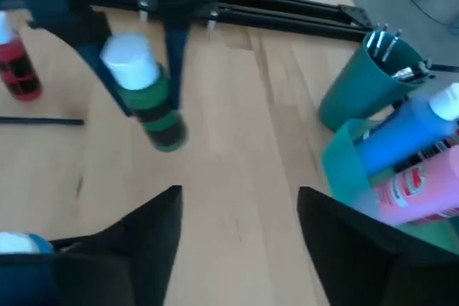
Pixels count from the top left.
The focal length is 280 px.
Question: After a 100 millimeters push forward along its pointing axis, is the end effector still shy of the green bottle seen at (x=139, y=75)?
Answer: no

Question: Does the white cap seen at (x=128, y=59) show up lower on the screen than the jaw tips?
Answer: No.

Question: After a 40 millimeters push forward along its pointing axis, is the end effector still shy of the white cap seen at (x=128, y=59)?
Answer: yes

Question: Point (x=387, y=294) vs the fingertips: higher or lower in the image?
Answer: In the image, point (x=387, y=294) appears lower than the fingertips.

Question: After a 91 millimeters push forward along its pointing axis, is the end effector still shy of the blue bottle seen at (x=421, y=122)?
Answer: yes

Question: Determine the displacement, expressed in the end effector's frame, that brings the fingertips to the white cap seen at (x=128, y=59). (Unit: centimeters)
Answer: Move 6.0 centimeters left, 5.0 centimeters up and 6.5 centimeters forward.

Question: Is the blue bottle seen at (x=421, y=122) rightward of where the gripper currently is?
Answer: yes

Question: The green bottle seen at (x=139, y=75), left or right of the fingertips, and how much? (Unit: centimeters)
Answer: My estimate is 5.5 centimeters left.

